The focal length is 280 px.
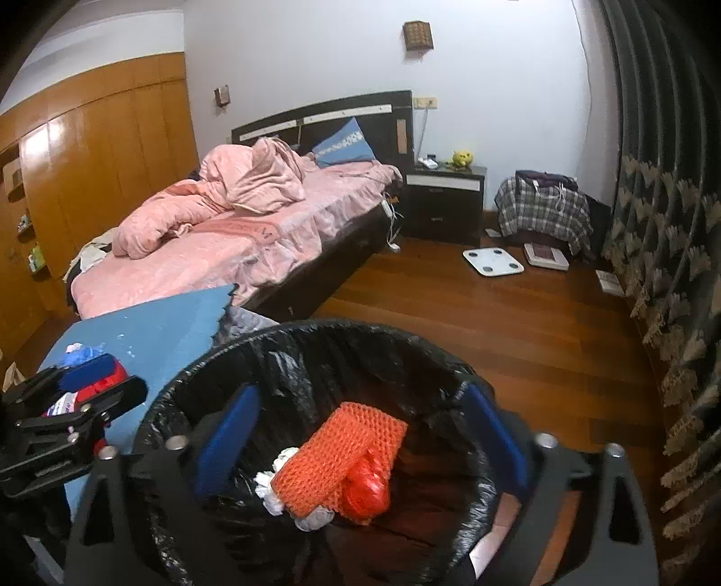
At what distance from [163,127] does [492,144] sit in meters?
3.54

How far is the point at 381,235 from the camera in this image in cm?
164.9

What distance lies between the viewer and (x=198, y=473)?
66mm

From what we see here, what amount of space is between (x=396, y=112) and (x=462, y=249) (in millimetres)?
1092

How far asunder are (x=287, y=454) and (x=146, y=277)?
2.531ft

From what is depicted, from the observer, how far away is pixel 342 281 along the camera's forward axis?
139.6 cm

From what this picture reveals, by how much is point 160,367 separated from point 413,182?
1639mm

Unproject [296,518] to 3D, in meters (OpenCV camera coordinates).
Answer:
(-0.080, 0.263, 0.266)

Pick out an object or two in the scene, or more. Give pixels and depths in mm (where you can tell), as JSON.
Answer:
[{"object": "dark nightstand", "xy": [445, 203], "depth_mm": 1540}, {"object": "bin", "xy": [315, 328], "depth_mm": 341}, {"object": "red plastic bag", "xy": [367, 486], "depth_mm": 242}, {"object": "orange foam net", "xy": [342, 455]}, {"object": "white scale", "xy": [493, 261], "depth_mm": 1423}, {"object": "pink bed", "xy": [216, 243], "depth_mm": 846}]

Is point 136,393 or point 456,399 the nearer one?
point 136,393

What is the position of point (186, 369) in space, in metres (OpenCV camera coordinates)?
(-0.206, 0.073, 0.275)

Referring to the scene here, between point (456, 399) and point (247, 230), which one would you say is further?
point (247, 230)

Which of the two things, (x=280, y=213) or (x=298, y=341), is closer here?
(x=298, y=341)

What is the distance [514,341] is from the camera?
0.96m

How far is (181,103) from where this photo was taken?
87.59 inches

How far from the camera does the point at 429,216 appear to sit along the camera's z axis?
5.390 ft

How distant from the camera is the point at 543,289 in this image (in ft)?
3.92

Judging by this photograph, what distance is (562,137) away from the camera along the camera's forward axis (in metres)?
1.19
